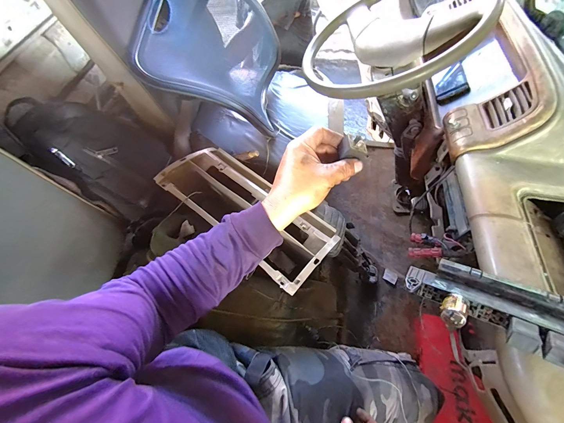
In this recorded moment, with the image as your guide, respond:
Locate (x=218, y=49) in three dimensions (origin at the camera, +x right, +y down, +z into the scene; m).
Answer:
(-0.198, -0.510, 0.863)

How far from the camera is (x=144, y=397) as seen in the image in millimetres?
212

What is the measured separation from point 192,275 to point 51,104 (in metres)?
0.562

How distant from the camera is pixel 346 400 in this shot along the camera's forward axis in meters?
0.483

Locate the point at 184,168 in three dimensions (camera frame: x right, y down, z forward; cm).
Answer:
(-23.2, -10.3, 65.8)

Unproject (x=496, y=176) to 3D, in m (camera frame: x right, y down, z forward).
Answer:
(0.395, -0.065, 0.508)

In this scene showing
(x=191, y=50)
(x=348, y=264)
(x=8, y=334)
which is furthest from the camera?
(x=348, y=264)

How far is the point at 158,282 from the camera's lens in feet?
1.135

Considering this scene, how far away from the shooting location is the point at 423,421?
0.505 metres

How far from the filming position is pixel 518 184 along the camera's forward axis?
1.662ft

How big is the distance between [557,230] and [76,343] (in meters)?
0.722

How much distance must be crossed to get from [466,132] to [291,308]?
1.748 ft

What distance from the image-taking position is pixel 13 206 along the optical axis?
435mm

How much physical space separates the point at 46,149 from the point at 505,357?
0.865 metres

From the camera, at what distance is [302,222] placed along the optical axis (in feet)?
2.022

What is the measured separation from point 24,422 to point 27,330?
0.058 meters

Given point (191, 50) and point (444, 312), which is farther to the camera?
point (191, 50)

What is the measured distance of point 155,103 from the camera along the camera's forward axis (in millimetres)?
665

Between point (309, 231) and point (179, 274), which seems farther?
point (309, 231)

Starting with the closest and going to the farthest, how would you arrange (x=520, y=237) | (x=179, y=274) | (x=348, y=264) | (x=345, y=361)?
(x=179, y=274) < (x=520, y=237) < (x=345, y=361) < (x=348, y=264)

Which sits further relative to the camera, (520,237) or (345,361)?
(345,361)

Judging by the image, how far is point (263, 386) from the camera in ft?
1.482

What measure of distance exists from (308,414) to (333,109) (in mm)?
796
